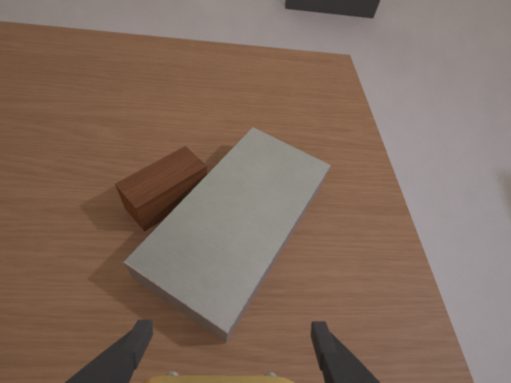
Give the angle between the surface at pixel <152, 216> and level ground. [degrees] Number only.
90

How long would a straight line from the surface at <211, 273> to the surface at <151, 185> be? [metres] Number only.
0.13

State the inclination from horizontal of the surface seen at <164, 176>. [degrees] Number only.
0

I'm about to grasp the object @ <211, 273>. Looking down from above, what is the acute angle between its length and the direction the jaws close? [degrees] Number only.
59

